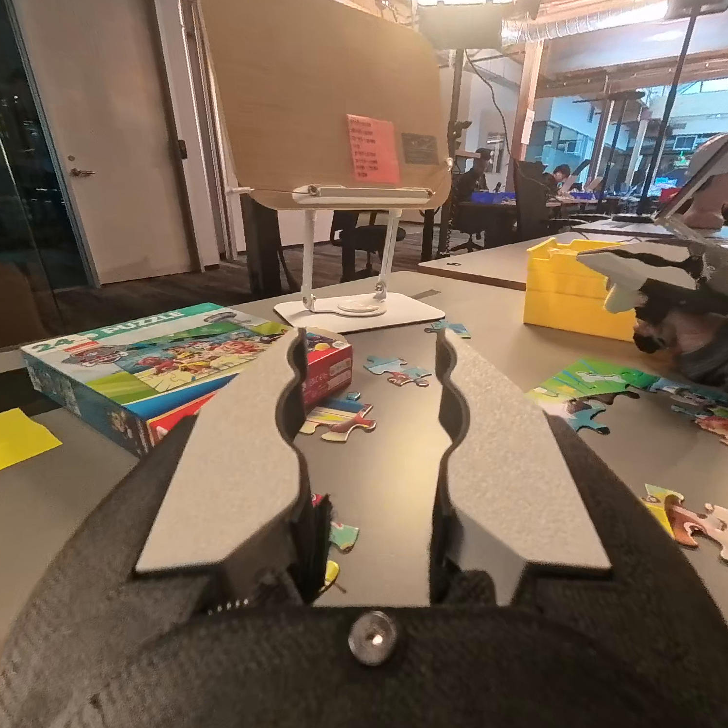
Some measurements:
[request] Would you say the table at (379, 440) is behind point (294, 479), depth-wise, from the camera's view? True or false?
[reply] true
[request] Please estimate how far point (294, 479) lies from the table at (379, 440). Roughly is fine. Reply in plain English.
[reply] 9 in
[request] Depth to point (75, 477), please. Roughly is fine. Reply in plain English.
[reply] 10 in, roughly.
